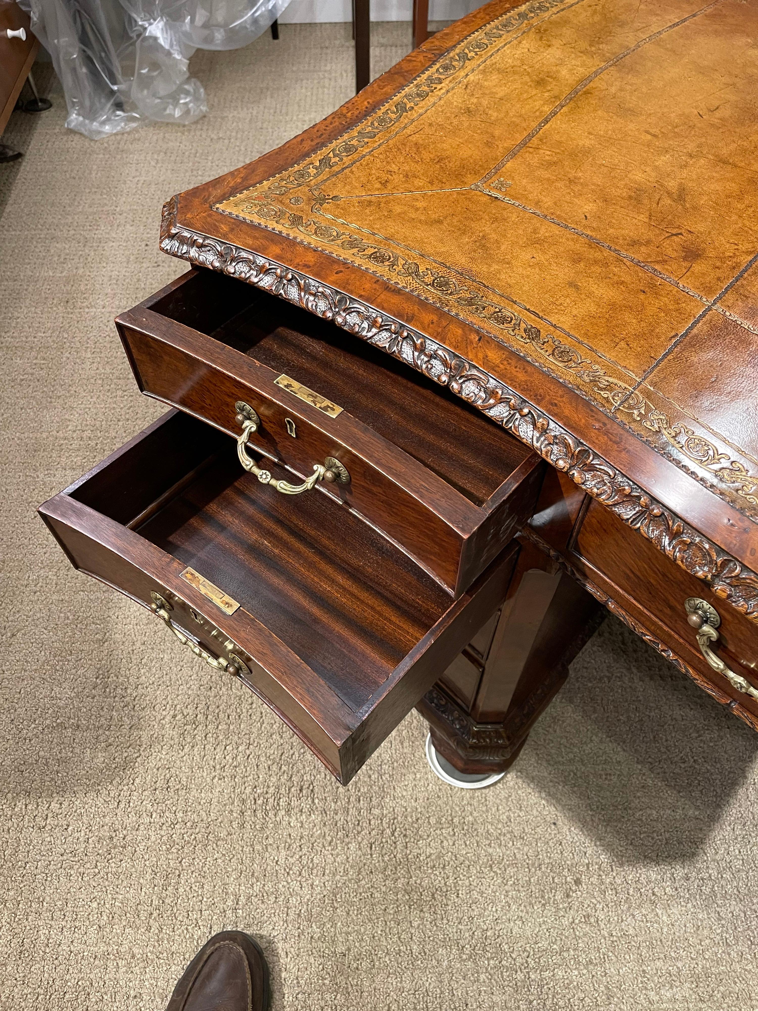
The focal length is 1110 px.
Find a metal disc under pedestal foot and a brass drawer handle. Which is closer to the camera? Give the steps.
Metal disc under pedestal foot: at (454, 773), depth: about 144.4 cm
Brass drawer handle: at (265, 475), depth: about 102.3 cm
Comparison: 102.3 < 144.4
Closer: brass drawer handle
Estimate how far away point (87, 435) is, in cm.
179.7
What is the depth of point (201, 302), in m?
1.13
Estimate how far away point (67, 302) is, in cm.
199.3
